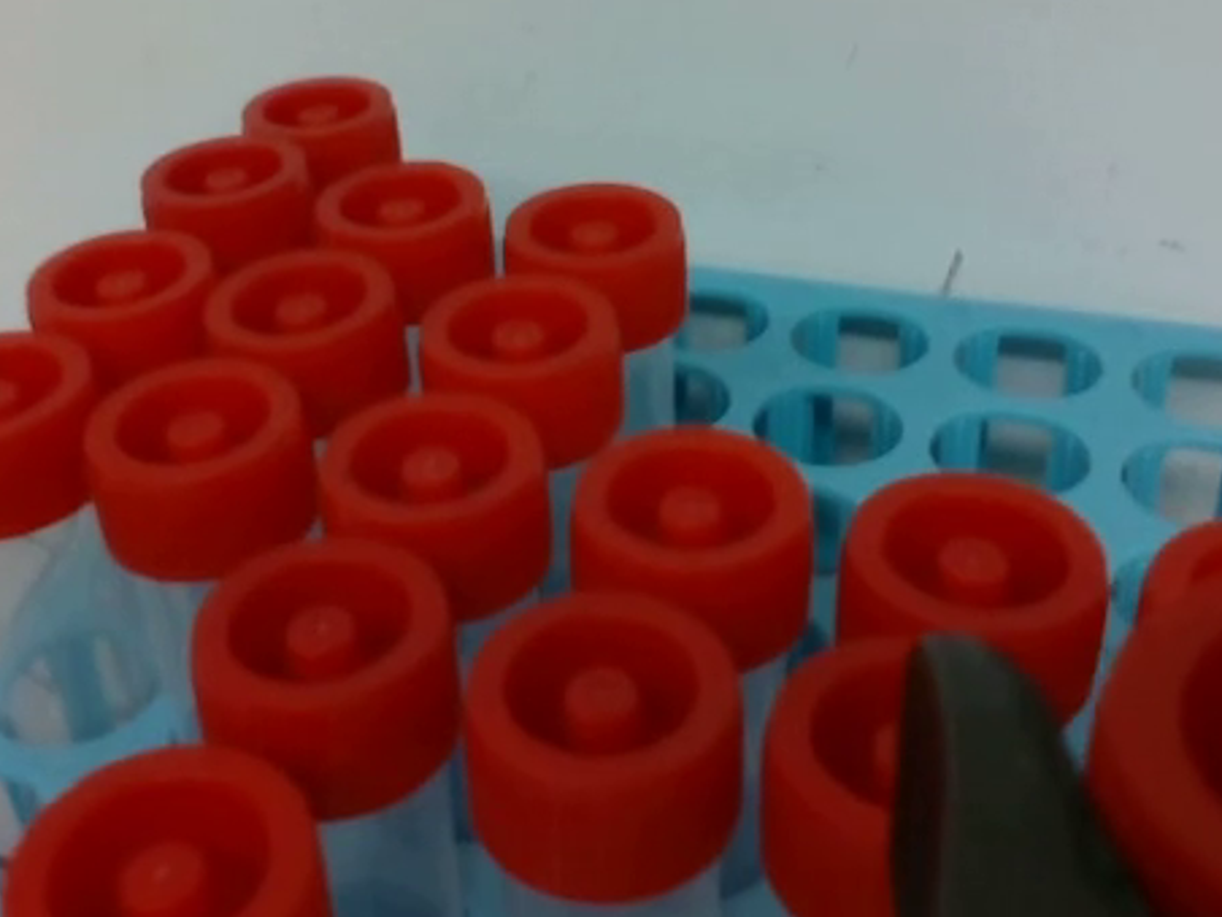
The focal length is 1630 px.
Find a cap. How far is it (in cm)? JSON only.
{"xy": [604, 737], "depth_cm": 16.2}
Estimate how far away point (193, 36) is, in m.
0.359
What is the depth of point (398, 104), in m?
0.350
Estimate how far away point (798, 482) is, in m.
0.189
